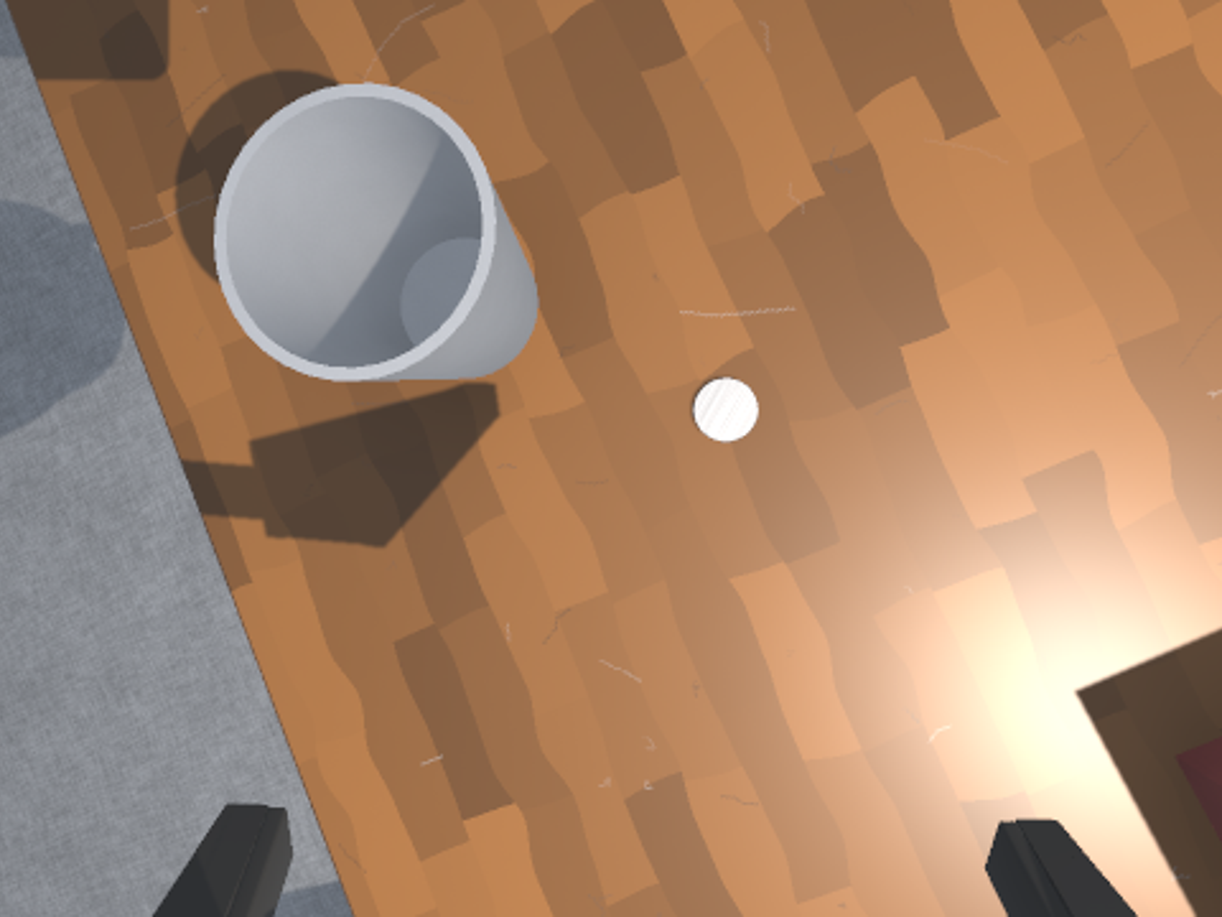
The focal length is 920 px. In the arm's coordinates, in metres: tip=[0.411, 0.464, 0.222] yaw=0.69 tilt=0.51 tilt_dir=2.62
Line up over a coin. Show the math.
Coin: pixel (726, 408)
Going straight down, the gripper lands at: (706, 603)
Offset right in the picture ≈ 0.006 m
Offset up in the picture ≈ 0.059 m
Picture right, in the arm's axes = (cos(yaw), sin(yaw)) = (cos(0.69), sin(0.69)) = (0.771, 0.637)
Picture up, in the arm's axes = (-sin(yaw), cos(yaw)) = (-0.637, 0.771)
Move = offset right · picture right + offset up · picture up = 0.006 · (0.771, 0.637) + 0.059 · (-0.637, 0.771) = (-0.033, 0.049) m
Goal = tip + move = (0.411, 0.464) + (-0.033, 0.049) = (0.378, 0.513) m
Length of the move = √((-0.033)² + 0.049²) = 0.059 m
Lined up to begin with (within 0.02 m)? 0.059 ≥ 0.02, so no
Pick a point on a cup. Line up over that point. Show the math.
Cup: pixel (372, 243)
Going straight down, the gripper lands at: (706, 603)
Offset right in the picture ≈ -0.097 m
Offset up in the picture ≈ 0.104 m
Picture right, in the arm's axes = (cos(yaw), sin(yaw)) = (cos(0.69), sin(0.69)) = (0.771, 0.637)
Picture up, in the arm's axes = (-sin(yaw), cos(yaw)) = (-0.637, 0.771)
Move = offset right · picture right + offset up · picture up = -0.097 · (0.771, 0.637) + 0.104 · (-0.637, 0.771) = (-0.141, 0.018) m
Goal = tip + move = (0.411, 0.464) + (-0.141, 0.018) = (0.270, 0.482) m
Length of the move = √((-0.141)² + 0.018²) = 0.142 m
Lined up to begin with (within 0.02 m)? 0.142 ≥ 0.02, so no
